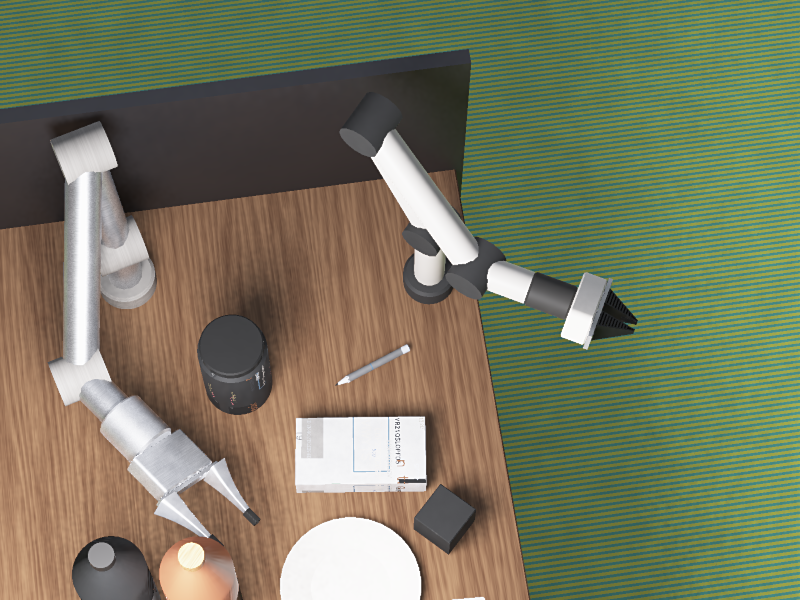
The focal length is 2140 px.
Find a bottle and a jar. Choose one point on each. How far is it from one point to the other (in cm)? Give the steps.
Bottle: at (113, 571), depth ≈ 245.4 cm
Jar: at (235, 364), depth ≈ 268.6 cm
Difference across the image ≈ 26.1 cm
Depth difference = 268.6 - 245.4 = 23.2 cm
Distance = √(difference across the image² + depth difference²) = √(26.1² + 23.2²) = 34.9 cm
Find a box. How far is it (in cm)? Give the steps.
Pixel: (360, 454)
Edge pixels: (296, 455), (425, 453)
Apparent size = √((425 - 296)² + (455 - 453)²) = 129 px
Real size ≈ 16.7 cm
Depth = focal length · real size / apparent size = 2140 · 16.7 / 129 = 277.0 cm
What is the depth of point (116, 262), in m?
2.749
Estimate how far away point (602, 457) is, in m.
3.452
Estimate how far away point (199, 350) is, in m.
2.694
